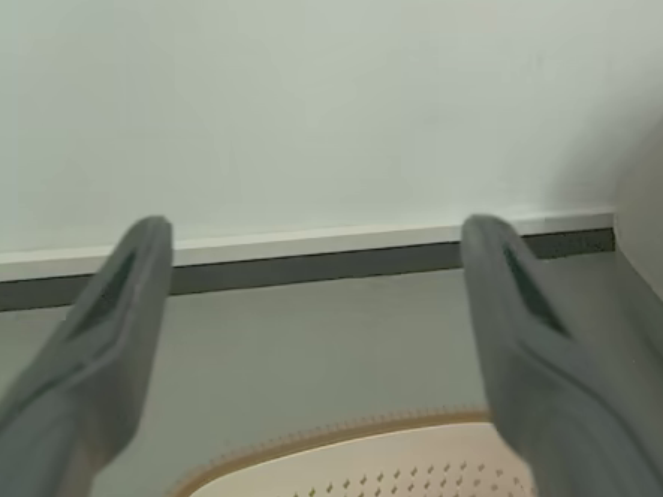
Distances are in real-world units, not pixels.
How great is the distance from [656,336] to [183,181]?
0.47 m

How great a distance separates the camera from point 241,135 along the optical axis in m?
0.67

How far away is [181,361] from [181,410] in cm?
5.7

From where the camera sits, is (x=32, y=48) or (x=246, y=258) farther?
(x=246, y=258)

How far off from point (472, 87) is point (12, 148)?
0.42m

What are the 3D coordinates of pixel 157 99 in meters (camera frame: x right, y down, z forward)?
(-0.149, -0.128, 0.620)

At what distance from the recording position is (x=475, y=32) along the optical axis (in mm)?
676

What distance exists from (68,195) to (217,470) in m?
0.32

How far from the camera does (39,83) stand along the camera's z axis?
1.902 feet

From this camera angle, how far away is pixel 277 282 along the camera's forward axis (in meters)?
0.79

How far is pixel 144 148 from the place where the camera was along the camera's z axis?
2.115ft

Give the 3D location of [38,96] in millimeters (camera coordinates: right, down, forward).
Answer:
(-239, -124, 585)

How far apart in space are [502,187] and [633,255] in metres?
0.16

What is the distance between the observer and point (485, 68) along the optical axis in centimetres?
70.2

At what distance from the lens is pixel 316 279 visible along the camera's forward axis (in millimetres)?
803

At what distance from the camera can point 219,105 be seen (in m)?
0.64

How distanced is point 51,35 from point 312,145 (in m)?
0.25

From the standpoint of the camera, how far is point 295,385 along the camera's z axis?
69.0 cm

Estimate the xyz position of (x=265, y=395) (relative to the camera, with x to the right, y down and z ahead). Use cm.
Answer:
(-6.0, 13.5, 67.6)
